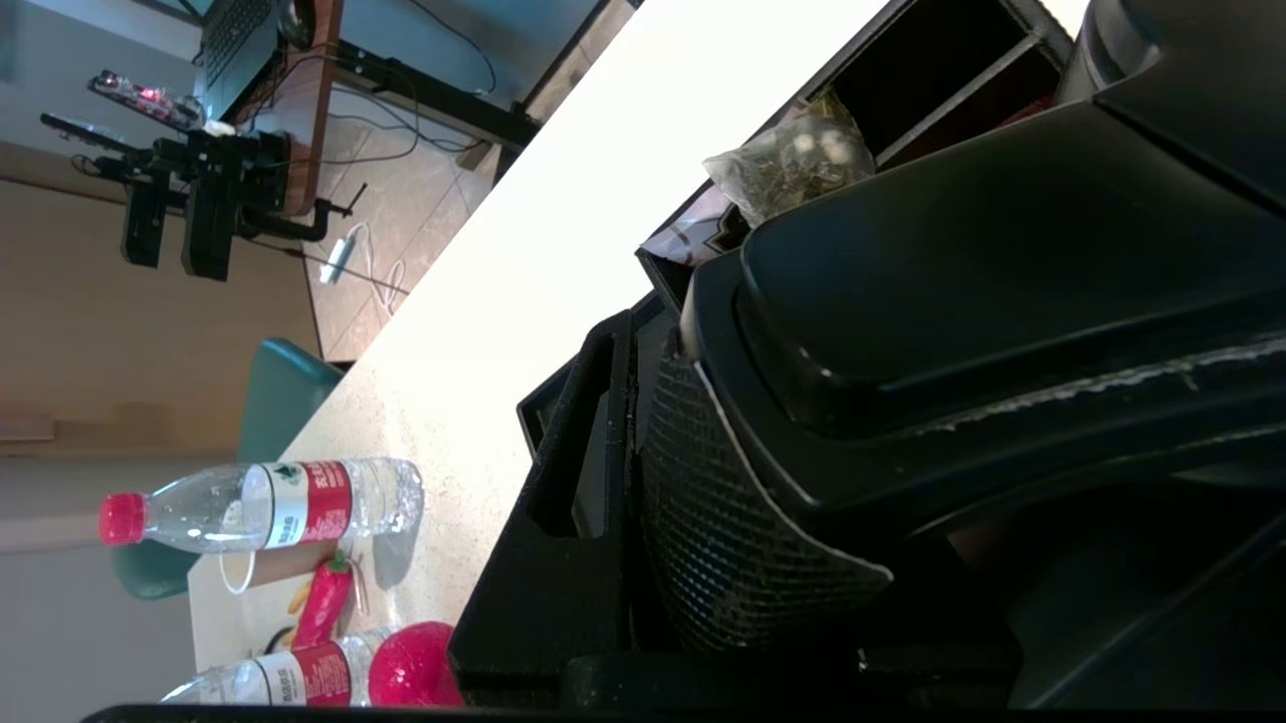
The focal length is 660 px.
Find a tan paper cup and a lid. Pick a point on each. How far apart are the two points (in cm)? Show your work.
Tan paper cup: at (252, 568), depth ≈ 56.4 cm
Lid: at (123, 513), depth ≈ 42.4 cm
Gap across the image ≈ 7.9 cm
Depth gap = 56.4 - 42.4 = 14.0 cm
Straight-line distance = √(gap across the image² + depth gap²) = √(7.9² + 14.0²) = 16.1 cm
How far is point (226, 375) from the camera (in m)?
2.423
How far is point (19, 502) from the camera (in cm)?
182.9
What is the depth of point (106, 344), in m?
2.208
